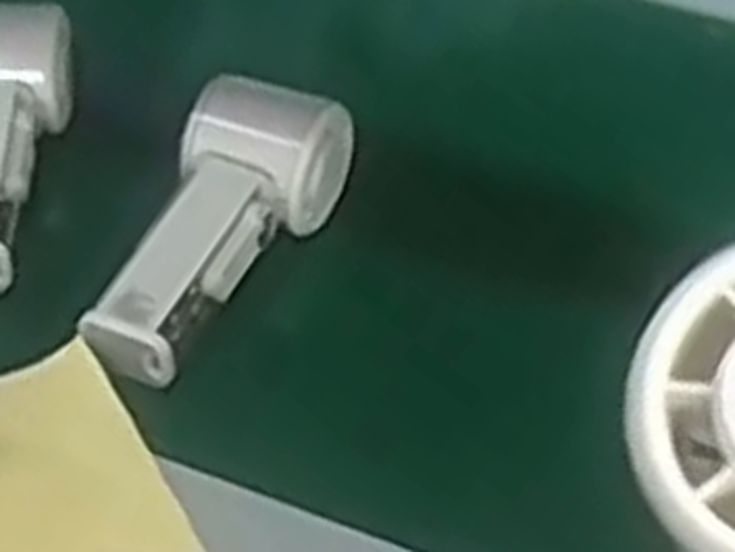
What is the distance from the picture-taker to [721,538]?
249 millimetres

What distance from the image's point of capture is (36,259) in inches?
44.11

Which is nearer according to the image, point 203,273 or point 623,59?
point 203,273

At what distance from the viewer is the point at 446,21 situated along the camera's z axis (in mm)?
1081

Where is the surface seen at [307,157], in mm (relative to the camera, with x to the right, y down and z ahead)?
(-25, -49, 683)

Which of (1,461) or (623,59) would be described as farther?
(623,59)

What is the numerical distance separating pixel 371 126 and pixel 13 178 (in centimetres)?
46.6

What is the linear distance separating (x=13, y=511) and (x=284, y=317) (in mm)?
203

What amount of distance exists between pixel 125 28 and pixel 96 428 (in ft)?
1.952

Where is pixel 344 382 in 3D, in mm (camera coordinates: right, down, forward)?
(-10, 48, 738)

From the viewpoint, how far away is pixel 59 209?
113.8 centimetres

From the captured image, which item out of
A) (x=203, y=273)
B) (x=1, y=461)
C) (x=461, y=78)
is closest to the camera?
(x=1, y=461)

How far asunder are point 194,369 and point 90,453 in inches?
4.46

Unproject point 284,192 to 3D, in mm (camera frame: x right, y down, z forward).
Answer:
(-35, -35, 685)

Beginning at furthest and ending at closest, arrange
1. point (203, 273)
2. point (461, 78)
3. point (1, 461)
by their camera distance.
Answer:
1. point (461, 78)
2. point (203, 273)
3. point (1, 461)

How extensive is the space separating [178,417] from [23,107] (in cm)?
16.1

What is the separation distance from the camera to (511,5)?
1.078 metres

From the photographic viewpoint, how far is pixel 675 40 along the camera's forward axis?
111.8cm

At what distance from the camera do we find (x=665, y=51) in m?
1.124

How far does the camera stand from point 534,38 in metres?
1.099

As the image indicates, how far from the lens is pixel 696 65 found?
3.708 feet

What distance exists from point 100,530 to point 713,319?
32.6 centimetres
